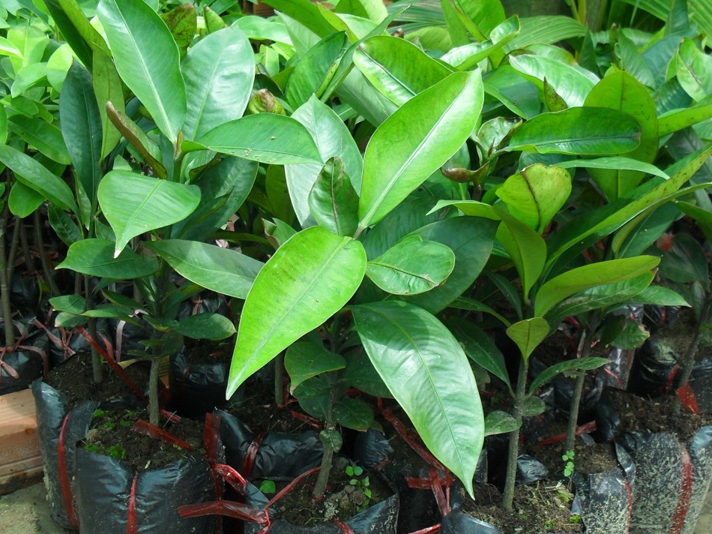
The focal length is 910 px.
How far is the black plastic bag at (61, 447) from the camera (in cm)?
113.3
